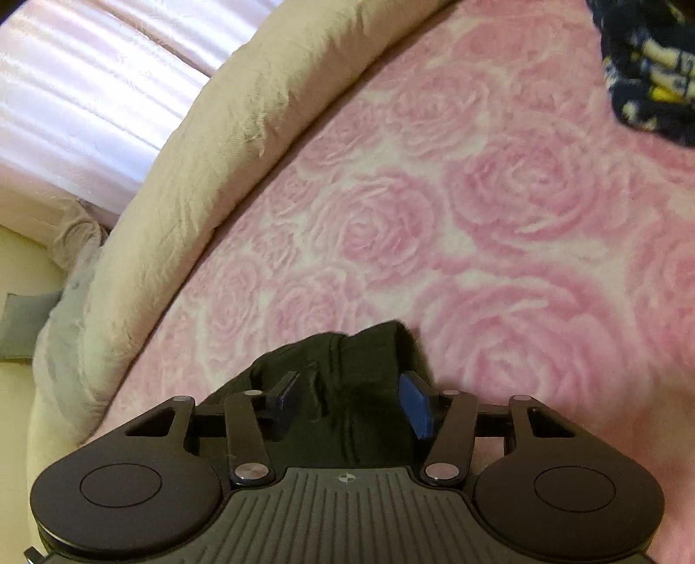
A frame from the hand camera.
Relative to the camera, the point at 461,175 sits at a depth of 0.22 meters.
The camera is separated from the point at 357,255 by 0.26 meters.
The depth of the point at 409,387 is 0.11 meters.
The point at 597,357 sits 0.12 meters from the camera.
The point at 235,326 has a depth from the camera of 0.35 meters.
